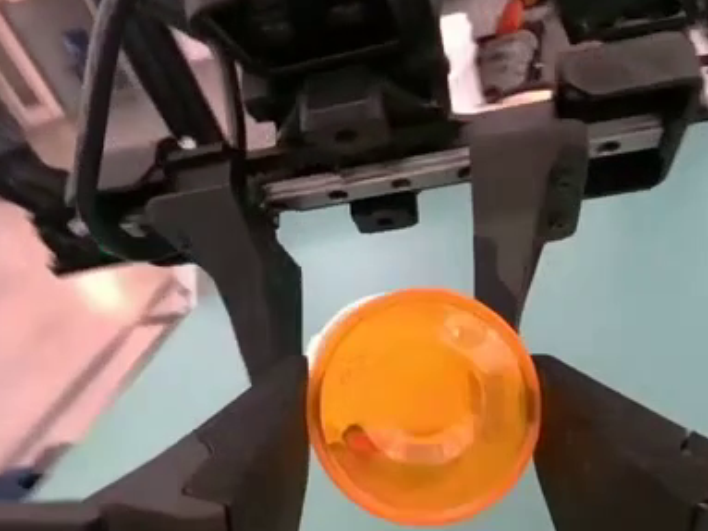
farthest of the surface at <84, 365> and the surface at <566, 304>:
The surface at <84, 365>
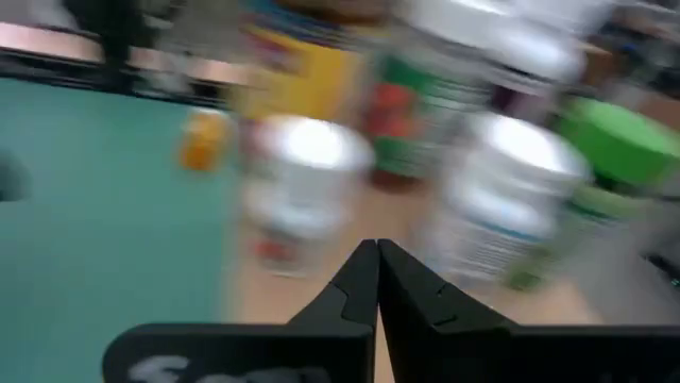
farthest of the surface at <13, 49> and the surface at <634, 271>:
The surface at <634, 271>
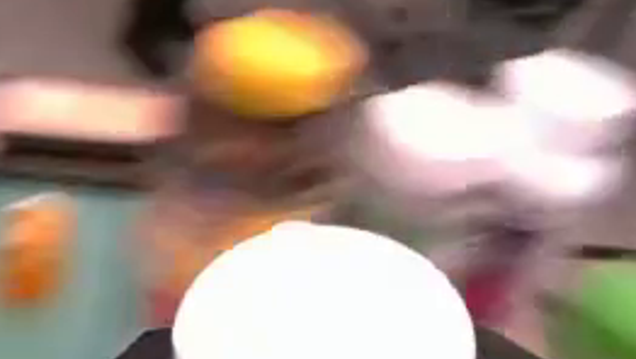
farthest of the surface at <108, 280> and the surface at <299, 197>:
The surface at <108, 280>
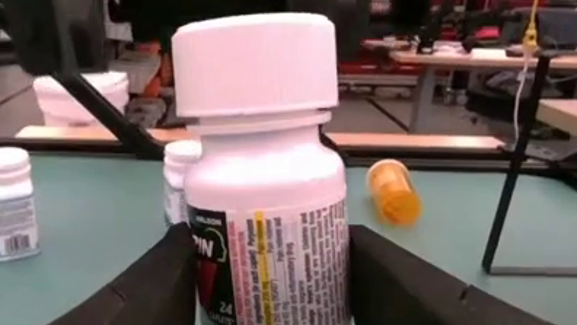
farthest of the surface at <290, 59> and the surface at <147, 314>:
The surface at <290, 59>
